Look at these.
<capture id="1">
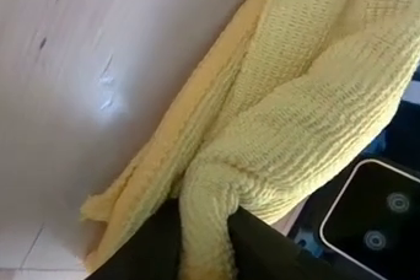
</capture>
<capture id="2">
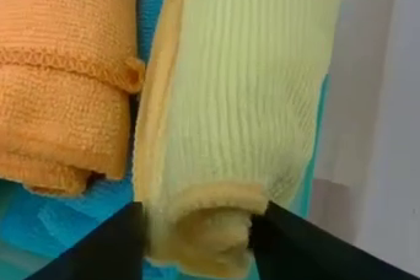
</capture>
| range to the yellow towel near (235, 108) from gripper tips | 0.032m. |
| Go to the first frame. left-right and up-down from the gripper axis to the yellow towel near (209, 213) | Right by 0.002m / up by 0.009m. |
